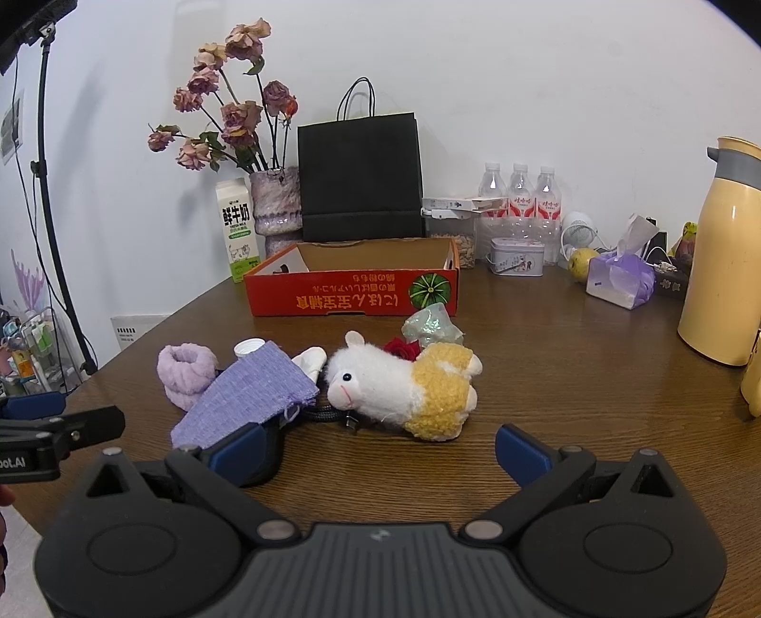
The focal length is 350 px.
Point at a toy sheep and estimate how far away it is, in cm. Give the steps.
Location: (404, 384)
Edge pixels: (325, 375), (477, 397)
Apparent size = sqrt((477 - 325)^2 + (397 - 375)^2) = 154 px
Physical size ≈ 12.1 cm
Distance = focal length * physical size / apparent size = 350 * 12.1 / 154 = 27.5 cm
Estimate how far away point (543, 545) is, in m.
0.048
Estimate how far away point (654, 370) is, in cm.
33.6
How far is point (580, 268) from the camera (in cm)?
58.1
